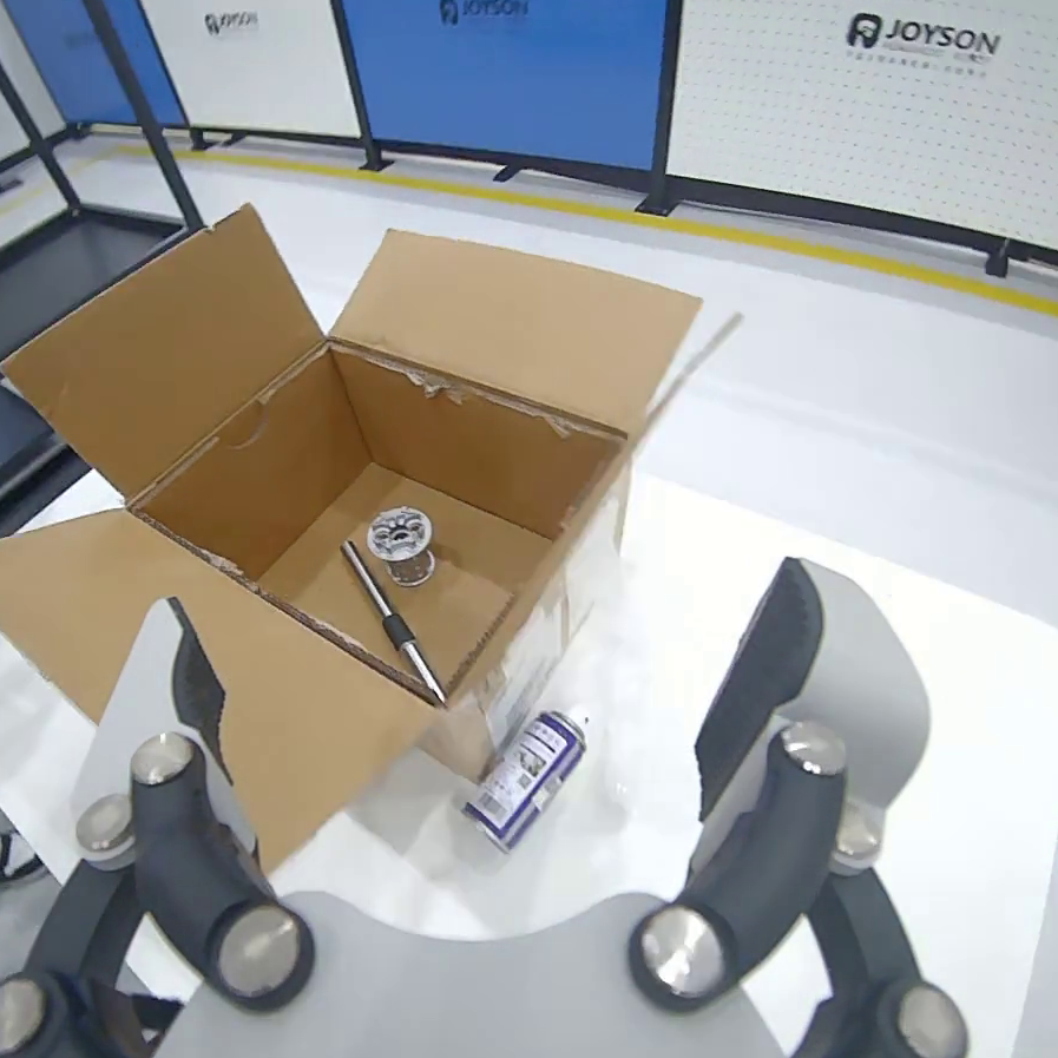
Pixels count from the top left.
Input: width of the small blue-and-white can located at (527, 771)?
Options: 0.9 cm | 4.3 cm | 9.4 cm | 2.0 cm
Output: 4.3 cm
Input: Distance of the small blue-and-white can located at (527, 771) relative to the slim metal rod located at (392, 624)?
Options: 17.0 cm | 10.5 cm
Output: 17.0 cm
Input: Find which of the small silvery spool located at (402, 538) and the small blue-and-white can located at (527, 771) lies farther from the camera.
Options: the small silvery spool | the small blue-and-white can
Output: the small silvery spool
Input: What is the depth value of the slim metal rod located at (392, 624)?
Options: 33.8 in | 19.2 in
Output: 19.2 in
